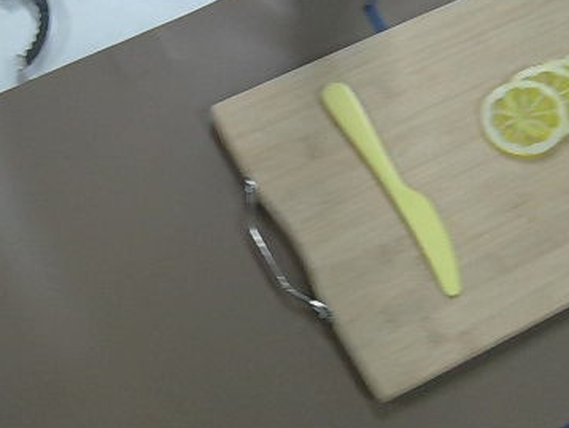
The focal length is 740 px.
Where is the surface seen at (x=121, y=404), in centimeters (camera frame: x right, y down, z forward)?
(-10.3, 12.1, 45.9)

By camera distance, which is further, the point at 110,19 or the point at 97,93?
the point at 110,19

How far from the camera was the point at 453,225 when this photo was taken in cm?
51.0

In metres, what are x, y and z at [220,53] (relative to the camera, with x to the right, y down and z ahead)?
(-0.050, -0.123, 0.573)

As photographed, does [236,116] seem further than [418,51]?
No

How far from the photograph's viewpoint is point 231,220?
51.5 centimetres

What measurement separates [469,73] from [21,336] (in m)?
0.370

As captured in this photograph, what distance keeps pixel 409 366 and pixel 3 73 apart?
446 millimetres

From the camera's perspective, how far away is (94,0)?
694 millimetres

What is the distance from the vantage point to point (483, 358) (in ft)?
1.615

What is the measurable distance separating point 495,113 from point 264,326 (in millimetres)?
230

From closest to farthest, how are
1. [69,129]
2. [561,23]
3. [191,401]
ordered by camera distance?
[191,401] → [69,129] → [561,23]

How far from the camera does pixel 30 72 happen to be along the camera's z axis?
662 millimetres

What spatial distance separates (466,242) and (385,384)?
0.368 ft

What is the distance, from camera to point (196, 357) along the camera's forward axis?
475 mm

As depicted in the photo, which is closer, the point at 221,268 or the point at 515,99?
the point at 221,268

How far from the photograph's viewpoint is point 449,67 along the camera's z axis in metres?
0.563

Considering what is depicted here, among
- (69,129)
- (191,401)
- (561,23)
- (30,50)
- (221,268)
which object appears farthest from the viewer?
(30,50)

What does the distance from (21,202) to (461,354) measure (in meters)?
0.315

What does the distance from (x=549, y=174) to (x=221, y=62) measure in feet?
0.826

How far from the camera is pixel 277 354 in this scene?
1.576ft

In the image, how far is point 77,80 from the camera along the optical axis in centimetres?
55.2

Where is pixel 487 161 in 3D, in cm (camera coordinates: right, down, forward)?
(14.2, -3.7, 53.2)
